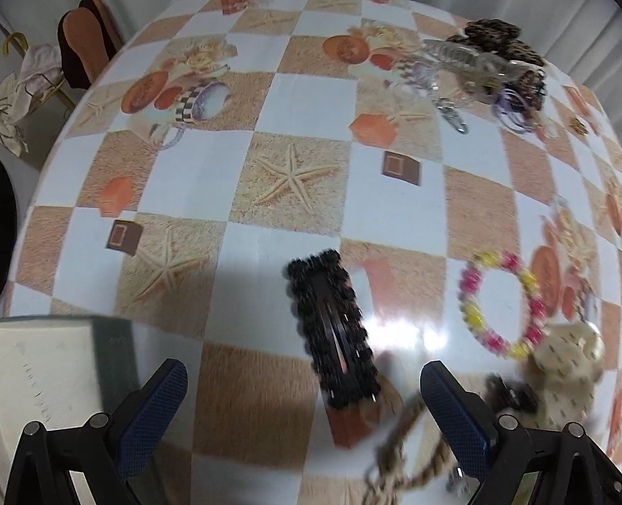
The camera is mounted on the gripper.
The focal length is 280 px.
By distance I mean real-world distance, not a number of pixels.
How much distance lies between the point at (130, 131) and the point at (339, 47), point to point?
Answer: About 186 millimetres
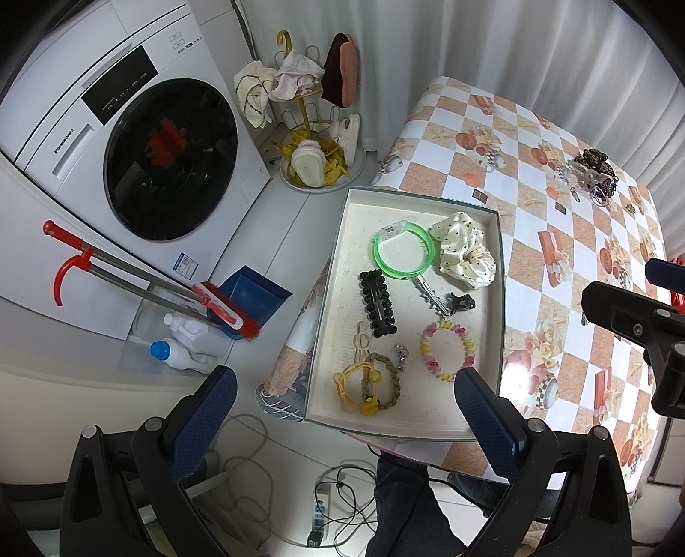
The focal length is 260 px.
How much distance lies between the point at (301, 268) and the point at (272, 287), point to point?
Answer: About 128 millimetres
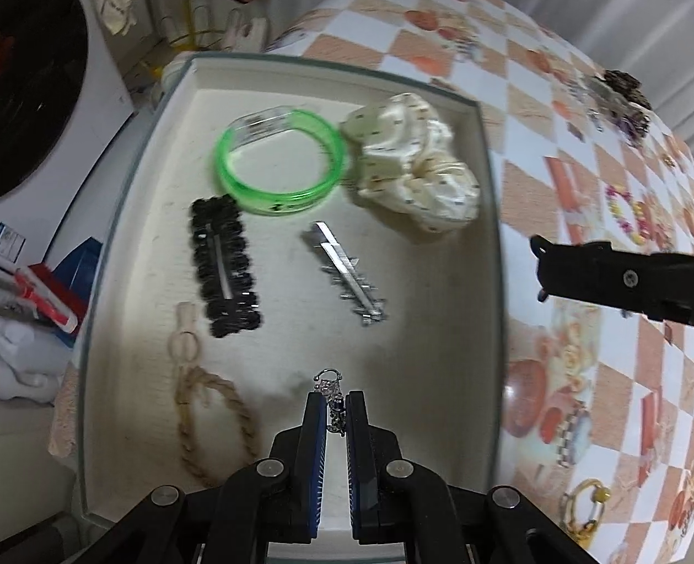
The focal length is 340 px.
How much distance lies between the point at (182, 411) and the point at (505, 473), point to point?
Answer: About 201 millimetres
